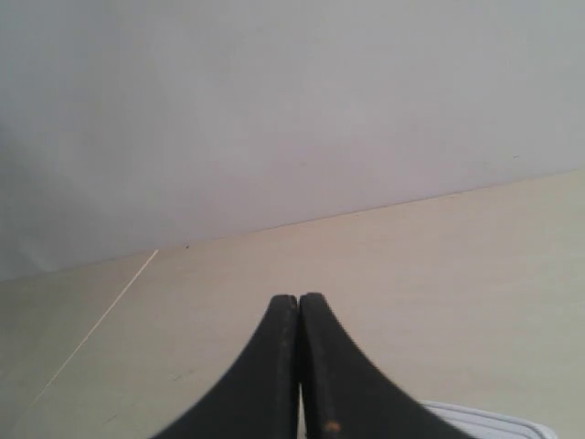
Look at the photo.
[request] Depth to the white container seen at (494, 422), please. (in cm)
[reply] Depth: 37.6 centimetres.
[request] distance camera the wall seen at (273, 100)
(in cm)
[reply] Close to 71.0 centimetres.
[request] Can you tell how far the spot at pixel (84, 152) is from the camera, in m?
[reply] Its depth is about 0.915 metres.
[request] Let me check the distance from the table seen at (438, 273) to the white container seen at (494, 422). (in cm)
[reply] Looks like 25.2 centimetres.
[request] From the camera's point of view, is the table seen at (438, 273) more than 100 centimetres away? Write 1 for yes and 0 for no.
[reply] 0
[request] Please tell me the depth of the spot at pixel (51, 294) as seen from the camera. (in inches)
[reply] 46.8 inches, roughly.
